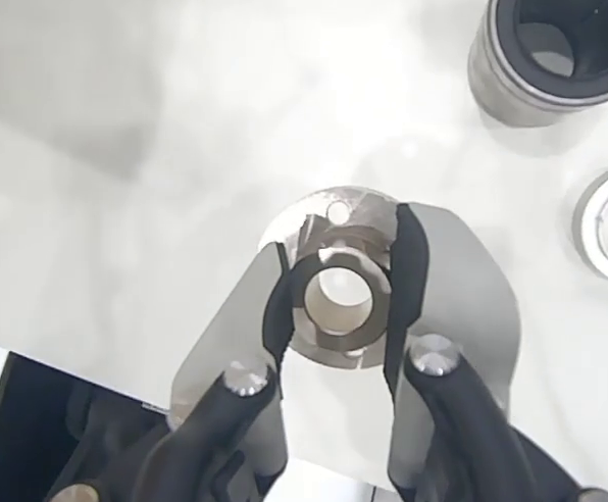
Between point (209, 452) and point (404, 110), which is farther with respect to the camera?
point (404, 110)

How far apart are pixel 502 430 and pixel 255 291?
60 millimetres

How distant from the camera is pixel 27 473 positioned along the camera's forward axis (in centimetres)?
62.0

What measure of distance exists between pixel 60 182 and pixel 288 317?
19.0cm

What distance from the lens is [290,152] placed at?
22.4 centimetres

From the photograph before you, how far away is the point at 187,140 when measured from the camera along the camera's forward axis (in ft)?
0.775

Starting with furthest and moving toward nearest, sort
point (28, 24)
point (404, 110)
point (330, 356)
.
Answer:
point (28, 24), point (404, 110), point (330, 356)

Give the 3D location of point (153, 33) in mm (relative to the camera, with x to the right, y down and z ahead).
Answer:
(-72, -103, 233)

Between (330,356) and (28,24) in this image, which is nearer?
(330,356)

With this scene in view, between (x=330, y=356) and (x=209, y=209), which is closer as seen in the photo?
(x=330, y=356)

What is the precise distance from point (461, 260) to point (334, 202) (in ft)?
0.128

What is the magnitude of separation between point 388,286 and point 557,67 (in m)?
0.130

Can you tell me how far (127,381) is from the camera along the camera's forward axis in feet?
0.867

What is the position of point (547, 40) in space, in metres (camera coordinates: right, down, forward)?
(0.094, -0.083, 0.179)

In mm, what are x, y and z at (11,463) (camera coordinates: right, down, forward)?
(-355, 257, 603)

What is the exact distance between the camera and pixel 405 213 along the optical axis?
0.396 feet

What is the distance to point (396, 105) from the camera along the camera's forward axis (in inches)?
8.23

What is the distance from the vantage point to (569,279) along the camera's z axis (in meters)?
0.200

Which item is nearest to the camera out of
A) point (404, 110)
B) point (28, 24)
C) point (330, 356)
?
point (330, 356)

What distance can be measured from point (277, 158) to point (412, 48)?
0.077 meters

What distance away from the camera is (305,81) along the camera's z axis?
0.218 metres

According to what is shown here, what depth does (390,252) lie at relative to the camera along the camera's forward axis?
0.406ft

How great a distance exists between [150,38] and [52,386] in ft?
1.717
